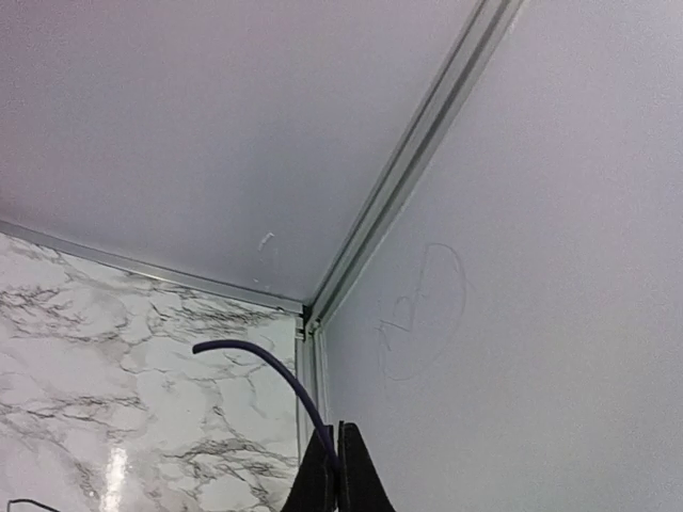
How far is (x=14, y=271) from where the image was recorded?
0.350 meters

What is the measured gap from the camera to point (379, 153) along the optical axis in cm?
40.8

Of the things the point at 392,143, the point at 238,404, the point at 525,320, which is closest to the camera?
the point at 525,320

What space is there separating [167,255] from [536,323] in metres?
0.445

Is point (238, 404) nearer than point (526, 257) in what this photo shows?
No

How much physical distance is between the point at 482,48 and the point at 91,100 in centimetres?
42.3

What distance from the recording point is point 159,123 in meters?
0.356

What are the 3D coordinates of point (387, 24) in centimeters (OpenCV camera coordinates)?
(5.5, -22.7, 31.3)

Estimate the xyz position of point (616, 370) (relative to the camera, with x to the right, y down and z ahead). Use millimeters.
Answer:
(143, 59, 140)

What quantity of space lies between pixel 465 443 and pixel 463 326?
0.292 ft

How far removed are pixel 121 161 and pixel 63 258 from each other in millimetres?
162

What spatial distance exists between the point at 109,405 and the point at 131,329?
4.05 inches

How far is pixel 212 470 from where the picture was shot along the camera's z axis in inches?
12.05

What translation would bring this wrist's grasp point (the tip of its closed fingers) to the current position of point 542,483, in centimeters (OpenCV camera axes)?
(11.6, 7.7, 6.1)

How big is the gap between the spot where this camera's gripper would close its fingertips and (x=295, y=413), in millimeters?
332

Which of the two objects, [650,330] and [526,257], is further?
[526,257]

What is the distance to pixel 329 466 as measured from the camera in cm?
7.3

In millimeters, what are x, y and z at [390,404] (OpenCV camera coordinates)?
(54, 142, 323)

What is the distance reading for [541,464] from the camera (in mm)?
161

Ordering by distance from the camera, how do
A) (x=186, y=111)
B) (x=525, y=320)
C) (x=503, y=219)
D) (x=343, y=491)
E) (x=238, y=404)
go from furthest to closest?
(x=238, y=404)
(x=186, y=111)
(x=503, y=219)
(x=525, y=320)
(x=343, y=491)

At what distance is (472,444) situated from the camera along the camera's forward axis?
216 mm

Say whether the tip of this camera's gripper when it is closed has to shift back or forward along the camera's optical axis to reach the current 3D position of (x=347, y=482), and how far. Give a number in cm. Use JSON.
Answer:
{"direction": "back", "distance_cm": 2.8}

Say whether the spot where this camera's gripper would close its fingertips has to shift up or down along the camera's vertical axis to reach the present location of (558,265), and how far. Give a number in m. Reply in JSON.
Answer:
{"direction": "up", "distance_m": 0.045}

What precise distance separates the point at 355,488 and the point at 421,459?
235 mm

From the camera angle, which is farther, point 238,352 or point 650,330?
point 238,352

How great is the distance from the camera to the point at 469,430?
22.4 centimetres

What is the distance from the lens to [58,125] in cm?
33.4
